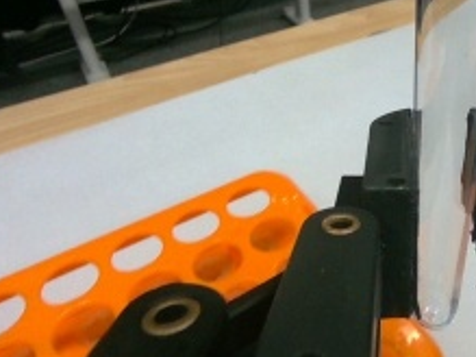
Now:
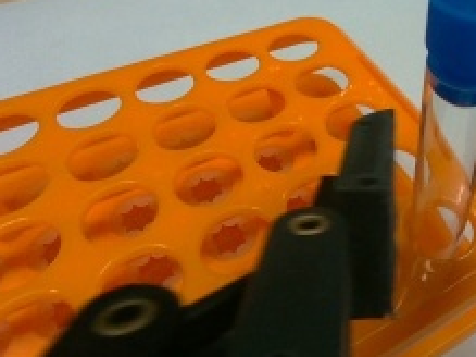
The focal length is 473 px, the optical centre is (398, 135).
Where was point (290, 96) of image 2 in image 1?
[246, 253]
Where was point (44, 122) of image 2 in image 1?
[30, 300]
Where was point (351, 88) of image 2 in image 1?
hidden
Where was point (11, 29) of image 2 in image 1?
out of view
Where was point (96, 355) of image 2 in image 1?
on the gripper
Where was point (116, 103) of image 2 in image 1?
[94, 274]
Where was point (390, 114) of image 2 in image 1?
on the gripper
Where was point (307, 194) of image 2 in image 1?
hidden
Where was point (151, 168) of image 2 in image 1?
hidden
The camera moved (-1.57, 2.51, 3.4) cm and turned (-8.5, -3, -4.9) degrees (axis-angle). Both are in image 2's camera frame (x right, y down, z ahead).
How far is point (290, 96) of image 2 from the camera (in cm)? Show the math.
In image 1: (246, 253)
Lens distortion: small
Corrected for the turn = (246, 253) rotated by (8.5, 3, 4.9) degrees = (270, 168)
Shift in y = 168 - 96 = 72 px
Pixels from centre = 168 - 135 = 33 px
Depth = (focal length × move down - pixels from centre × move ahead) / shift = (473 × 2.51 - 33 × 3.4) / 72 = (1187.23 - 112.2) / 72 = 1075.03 / 72 = 14.9 cm
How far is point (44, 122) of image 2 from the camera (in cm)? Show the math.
In image 1: (30, 300)
Lens distortion: too large to triangulate
Estimated depth ≈ 13.8 cm
